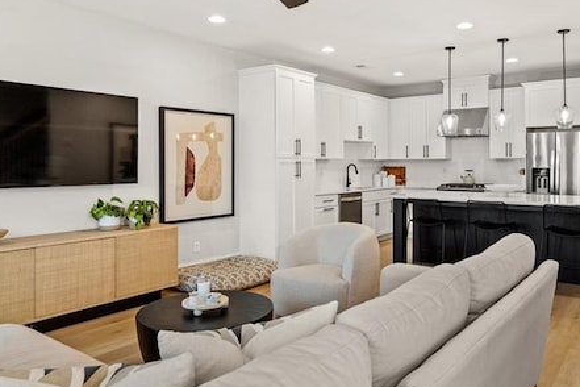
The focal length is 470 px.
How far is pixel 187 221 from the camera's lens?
5.29 m

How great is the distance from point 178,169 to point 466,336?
4.09m

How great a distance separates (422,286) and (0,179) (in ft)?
11.6

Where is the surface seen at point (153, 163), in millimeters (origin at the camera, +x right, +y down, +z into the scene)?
(-1388, -312, 4979)

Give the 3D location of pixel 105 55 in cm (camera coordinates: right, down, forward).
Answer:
(-171, -130, 453)

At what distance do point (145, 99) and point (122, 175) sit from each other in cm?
81

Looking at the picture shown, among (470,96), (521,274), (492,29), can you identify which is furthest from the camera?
(470,96)

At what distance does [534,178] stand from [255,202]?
389 centimetres

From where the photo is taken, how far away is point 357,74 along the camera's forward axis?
283 inches

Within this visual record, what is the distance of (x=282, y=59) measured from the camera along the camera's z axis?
20.5 feet

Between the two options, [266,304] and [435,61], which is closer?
[266,304]

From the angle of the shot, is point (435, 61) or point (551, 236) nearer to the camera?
point (551, 236)

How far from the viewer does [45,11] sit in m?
4.12

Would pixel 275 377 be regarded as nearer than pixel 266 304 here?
Yes

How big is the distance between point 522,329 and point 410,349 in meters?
0.90

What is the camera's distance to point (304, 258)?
13.0ft

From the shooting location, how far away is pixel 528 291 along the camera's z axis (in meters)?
2.04

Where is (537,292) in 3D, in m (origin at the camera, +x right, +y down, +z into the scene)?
(1.17, 0.47, 2.13)

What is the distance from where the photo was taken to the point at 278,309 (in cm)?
357

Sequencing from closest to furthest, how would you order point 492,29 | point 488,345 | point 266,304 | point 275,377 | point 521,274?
point 275,377 < point 488,345 < point 521,274 < point 266,304 < point 492,29

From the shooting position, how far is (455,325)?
65.5 inches

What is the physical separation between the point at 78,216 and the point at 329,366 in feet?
12.6

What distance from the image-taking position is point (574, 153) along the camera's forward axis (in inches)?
232
